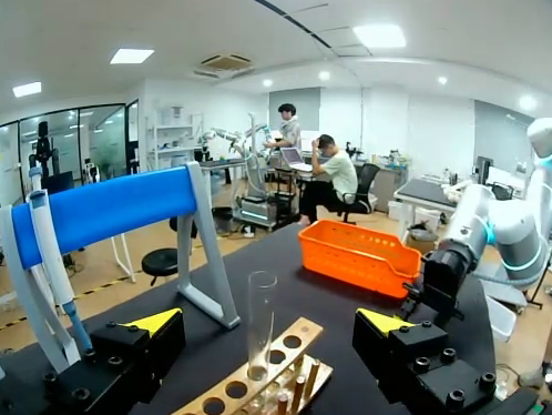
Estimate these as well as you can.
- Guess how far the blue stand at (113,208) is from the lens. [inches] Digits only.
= 9.3
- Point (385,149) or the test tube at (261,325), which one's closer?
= test tube at (261,325)
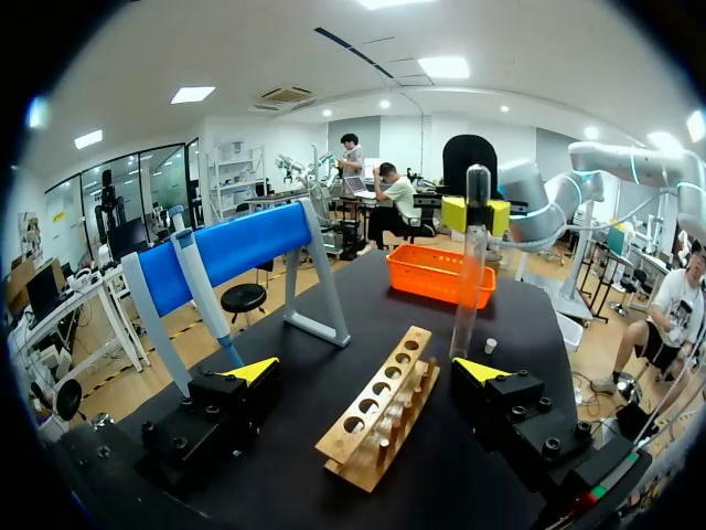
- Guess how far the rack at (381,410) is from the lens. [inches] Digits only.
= 9.0
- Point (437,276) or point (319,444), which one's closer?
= point (319,444)
